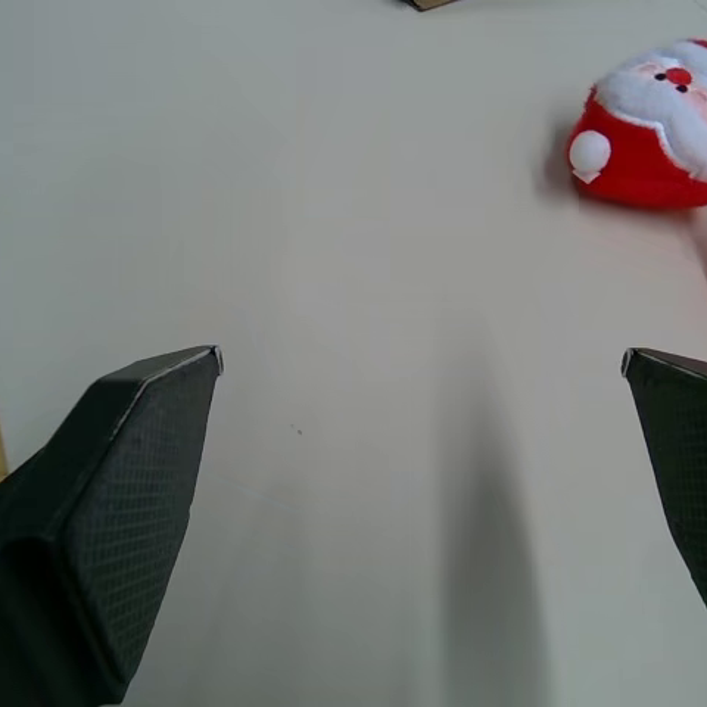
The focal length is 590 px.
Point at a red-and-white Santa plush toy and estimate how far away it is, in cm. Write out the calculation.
Location: (673, 128)
Opposite edges: (641, 55), (692, 207)
Size in the image = √((692 - 641)² + (207 - 55)²) = 160 px
True size ≈ 5.5 cm
Depth = focal length × true size / size in the image = 590 × 5.5 / 160 = 20.3 cm
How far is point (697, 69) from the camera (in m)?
0.195
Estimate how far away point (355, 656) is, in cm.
11.6
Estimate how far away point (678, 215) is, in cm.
22.7
